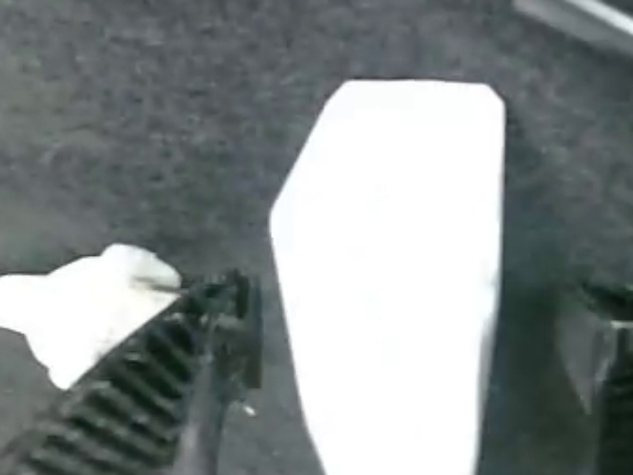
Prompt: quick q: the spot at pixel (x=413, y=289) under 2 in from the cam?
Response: No.

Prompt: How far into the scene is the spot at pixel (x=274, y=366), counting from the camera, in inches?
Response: 6 in.

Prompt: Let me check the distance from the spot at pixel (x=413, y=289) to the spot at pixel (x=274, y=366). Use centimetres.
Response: The distance is about 5 cm.

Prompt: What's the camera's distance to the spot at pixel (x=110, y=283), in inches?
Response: I'd estimate 6 in.

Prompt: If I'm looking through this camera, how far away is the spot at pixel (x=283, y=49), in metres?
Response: Estimated at 0.11 m.

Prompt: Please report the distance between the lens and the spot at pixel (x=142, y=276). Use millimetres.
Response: Looks like 148 mm.

